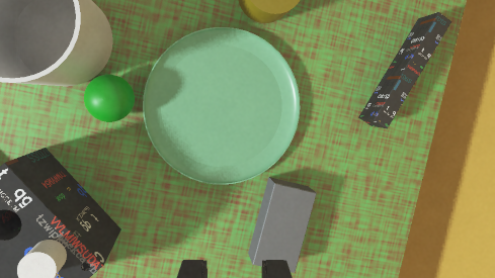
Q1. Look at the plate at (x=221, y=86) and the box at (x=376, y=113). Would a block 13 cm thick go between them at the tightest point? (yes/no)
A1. no

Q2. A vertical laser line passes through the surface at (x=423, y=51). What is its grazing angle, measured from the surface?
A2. 89°

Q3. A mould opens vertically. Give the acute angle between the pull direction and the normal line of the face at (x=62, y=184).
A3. 90°

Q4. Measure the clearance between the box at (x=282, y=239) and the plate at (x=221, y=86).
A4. 1 cm

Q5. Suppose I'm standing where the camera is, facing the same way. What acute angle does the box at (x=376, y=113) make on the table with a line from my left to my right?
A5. 58°

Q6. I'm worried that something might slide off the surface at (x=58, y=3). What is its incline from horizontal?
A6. 0°

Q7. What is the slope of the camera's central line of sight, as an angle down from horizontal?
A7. 78°

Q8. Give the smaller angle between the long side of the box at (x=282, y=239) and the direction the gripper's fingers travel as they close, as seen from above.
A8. 75°

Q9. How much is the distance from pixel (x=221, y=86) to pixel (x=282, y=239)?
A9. 16 cm

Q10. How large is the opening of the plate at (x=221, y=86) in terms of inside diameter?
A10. 15 cm

